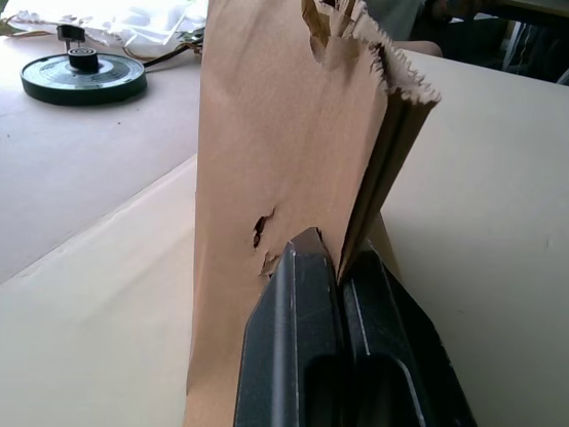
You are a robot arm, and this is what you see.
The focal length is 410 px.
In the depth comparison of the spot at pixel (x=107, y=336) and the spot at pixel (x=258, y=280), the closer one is the spot at pixel (x=258, y=280).
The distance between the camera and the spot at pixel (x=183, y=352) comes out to 16.6 centimeters.
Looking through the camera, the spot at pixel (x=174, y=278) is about 20.0 centimeters away.
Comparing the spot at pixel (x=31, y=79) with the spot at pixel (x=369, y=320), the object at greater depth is the spot at pixel (x=31, y=79).
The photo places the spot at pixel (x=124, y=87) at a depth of 37.1 centimeters.
